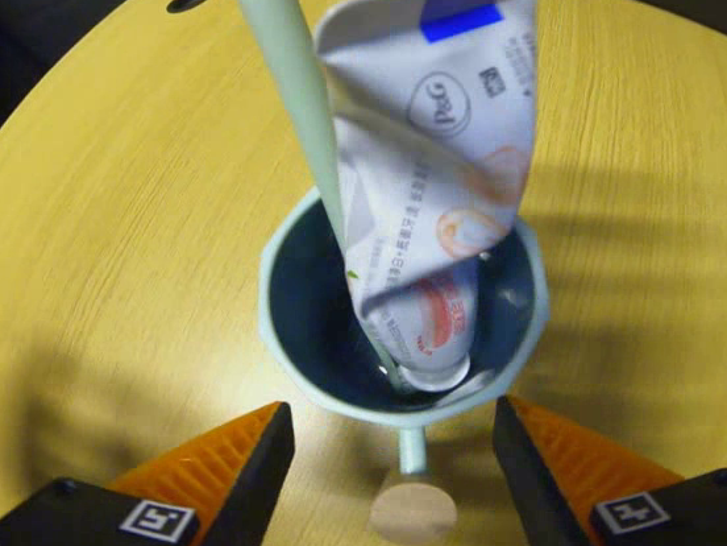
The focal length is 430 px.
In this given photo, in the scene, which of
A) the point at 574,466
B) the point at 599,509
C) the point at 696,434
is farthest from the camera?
the point at 696,434

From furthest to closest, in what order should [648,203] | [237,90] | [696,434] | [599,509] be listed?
[237,90], [648,203], [696,434], [599,509]

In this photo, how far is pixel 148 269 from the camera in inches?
10.45

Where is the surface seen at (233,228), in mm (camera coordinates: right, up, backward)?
(-85, 31, -267)

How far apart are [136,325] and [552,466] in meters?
0.258

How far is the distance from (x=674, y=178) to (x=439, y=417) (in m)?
0.254

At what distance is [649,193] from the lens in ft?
0.761

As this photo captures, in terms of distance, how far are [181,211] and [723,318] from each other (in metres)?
0.376

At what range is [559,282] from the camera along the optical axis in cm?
22.6

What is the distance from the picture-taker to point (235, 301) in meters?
0.251

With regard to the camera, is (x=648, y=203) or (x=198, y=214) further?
(x=198, y=214)

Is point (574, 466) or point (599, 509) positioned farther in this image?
point (574, 466)

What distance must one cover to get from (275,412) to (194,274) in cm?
15.3

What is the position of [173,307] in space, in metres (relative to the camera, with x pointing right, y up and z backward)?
(-0.123, -0.028, -0.255)

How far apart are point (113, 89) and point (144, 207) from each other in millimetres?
189

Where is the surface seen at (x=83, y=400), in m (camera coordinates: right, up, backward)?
(-0.202, -0.109, -0.244)

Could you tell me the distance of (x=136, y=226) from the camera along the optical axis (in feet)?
0.916

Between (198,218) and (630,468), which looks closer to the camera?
(630,468)

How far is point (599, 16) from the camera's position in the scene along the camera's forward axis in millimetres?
286

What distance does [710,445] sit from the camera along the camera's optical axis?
0.173 metres

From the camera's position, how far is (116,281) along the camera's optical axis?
0.266 m

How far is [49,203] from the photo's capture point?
30.3cm

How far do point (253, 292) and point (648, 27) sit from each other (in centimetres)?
44.5
